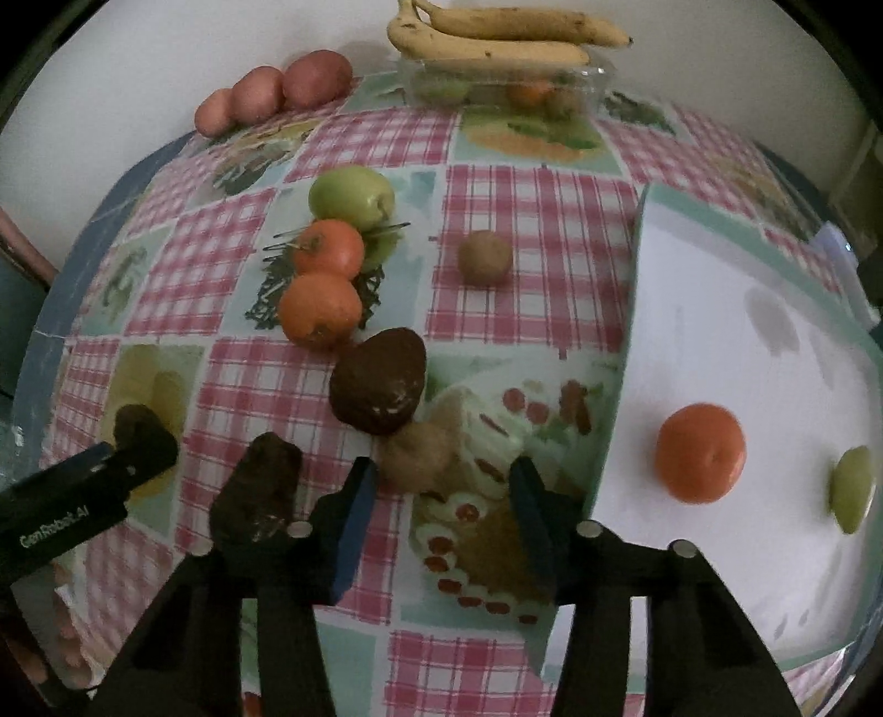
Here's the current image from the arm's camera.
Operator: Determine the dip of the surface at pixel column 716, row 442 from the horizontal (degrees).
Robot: Approx. 16 deg
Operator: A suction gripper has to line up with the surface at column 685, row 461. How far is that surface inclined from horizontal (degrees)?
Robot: Approx. 49 deg
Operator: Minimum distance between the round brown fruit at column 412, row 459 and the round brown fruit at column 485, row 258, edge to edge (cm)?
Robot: Approx. 7 cm
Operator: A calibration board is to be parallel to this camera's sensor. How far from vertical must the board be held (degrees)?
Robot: Approx. 67 deg
